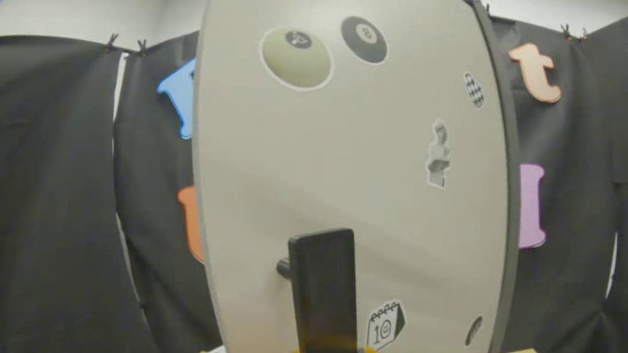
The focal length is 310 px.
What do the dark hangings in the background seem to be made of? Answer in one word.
Fabric

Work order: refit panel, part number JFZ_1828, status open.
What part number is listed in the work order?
JFZ_1828

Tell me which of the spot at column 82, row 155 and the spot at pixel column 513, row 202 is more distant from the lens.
The spot at column 82, row 155.

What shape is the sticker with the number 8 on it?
It is round, like a billiard ball.

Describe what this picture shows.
A large pale panel with several stickers on it stands close to the camera, with a black bar-shaped part in front of it and black curtains with colourful letters hanging behind.

